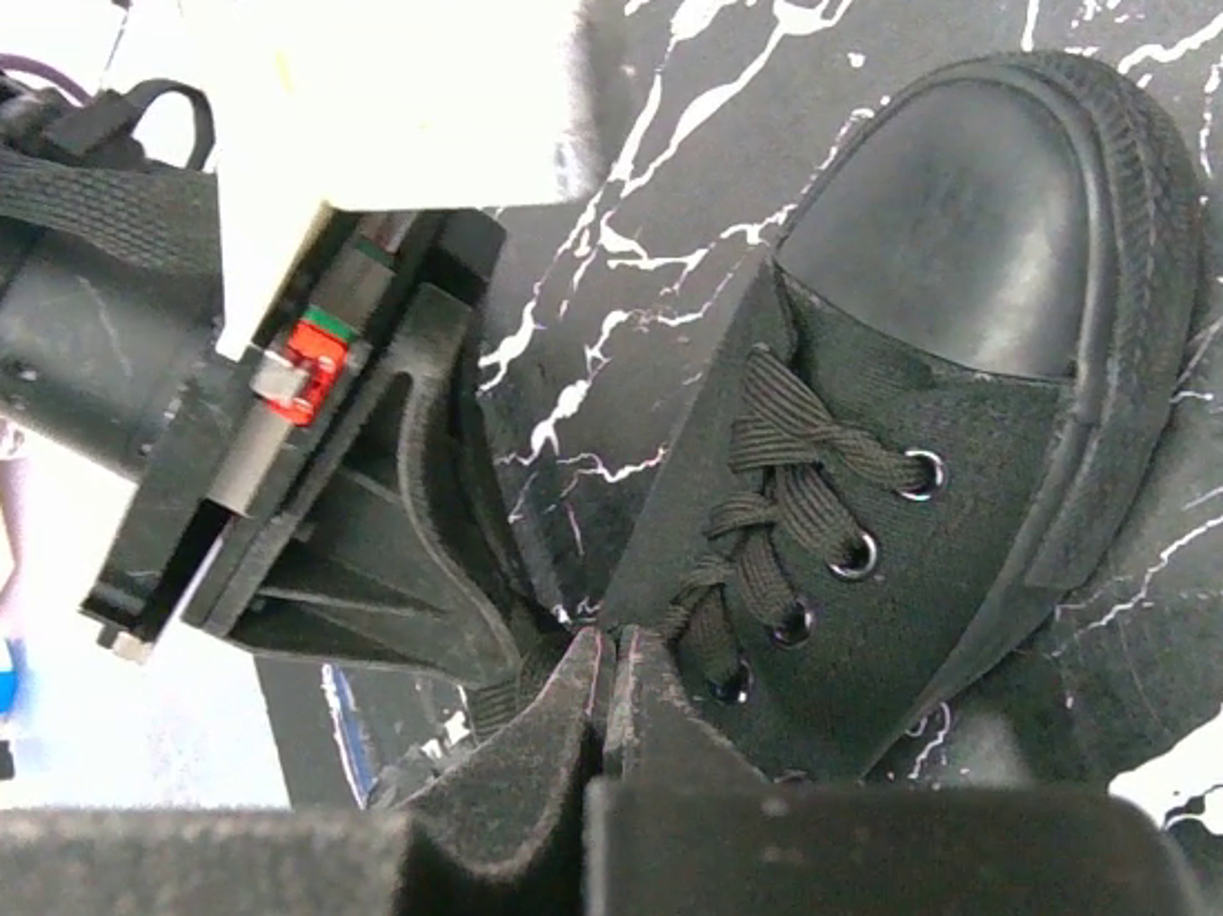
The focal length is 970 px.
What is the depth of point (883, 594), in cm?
16.0
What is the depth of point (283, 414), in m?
0.16
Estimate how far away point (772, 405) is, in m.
0.17
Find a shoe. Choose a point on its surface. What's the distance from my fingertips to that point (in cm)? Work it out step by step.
Where the fingertips would meet: pixel (617, 649), depth: about 14.9 cm
Shoe: pixel (906, 468), depth: about 15.4 cm
Ahead = object depth - fingertip depth = 15.4 - 14.9 = 0.5 cm
Right of the fingertips: about 4.6 cm
Down from the fingertips: about -2.8 cm
Total distance = sqrt(ahead^2 + right^2 + down^2) = sqrt(0.5^2 + 4.6^2 + (-2.8)^2) = 5.4 cm
